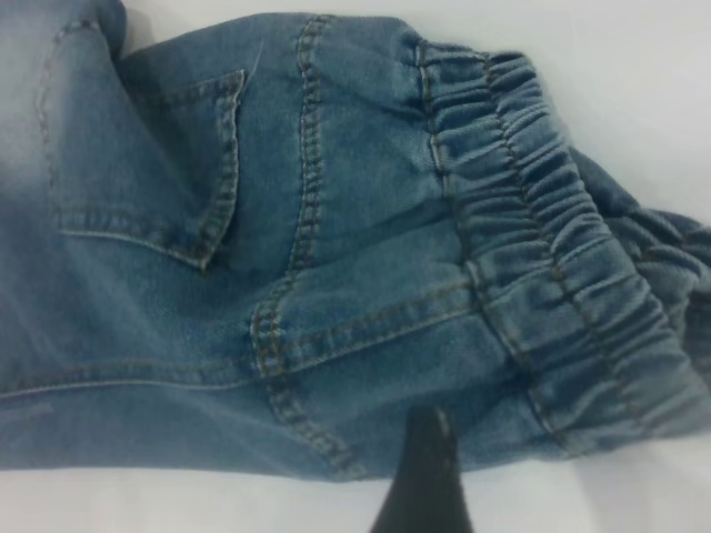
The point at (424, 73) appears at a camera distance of 256 mm.
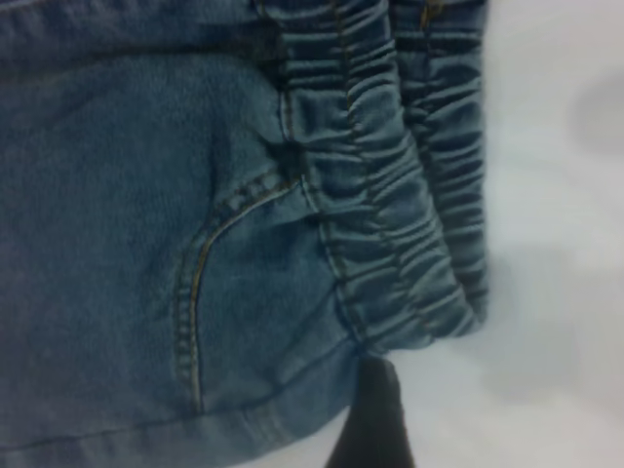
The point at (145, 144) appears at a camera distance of 241 mm.
